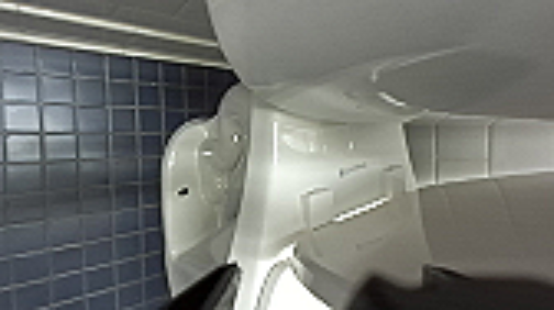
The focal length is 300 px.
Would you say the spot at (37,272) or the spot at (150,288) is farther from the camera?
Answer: The spot at (150,288).
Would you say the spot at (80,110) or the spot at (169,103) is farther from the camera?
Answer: The spot at (169,103).
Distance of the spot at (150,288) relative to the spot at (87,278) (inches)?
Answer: 5 inches.
